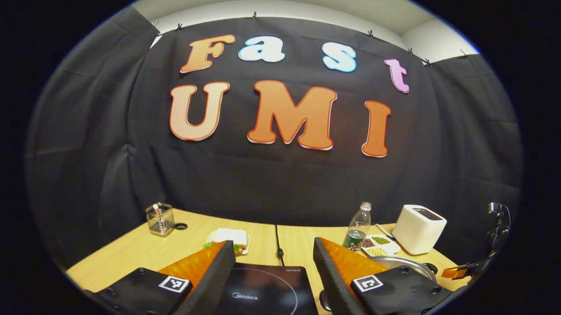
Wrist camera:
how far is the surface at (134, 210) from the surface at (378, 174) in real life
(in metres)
approximately 1.151 m
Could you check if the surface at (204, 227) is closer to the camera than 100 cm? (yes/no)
yes
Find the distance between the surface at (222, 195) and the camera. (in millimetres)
approximately 631 mm
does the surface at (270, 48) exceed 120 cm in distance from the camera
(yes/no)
no
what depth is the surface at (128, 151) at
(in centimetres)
approximately 54.2 cm
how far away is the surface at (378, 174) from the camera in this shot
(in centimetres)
approximately 65.6 cm
